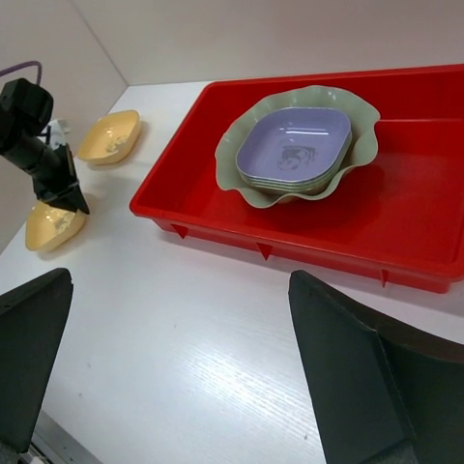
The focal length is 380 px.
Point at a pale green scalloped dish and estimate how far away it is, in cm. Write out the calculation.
Pixel: (363, 116)
Edges: (216, 157), (374, 134)
Size in the image = sqrt((374 - 216)^2 + (157 - 134)^2) = 160 px
Actual size ≈ 21.4 cm
Depth = focal length * actual size / size in the image = 380 * 21.4 / 160 = 50.8 cm
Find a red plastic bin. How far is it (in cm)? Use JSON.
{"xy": [400, 221], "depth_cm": 45.4}
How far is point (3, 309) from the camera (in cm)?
9.8
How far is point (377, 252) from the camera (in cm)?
37.1
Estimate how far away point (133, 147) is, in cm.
80.9
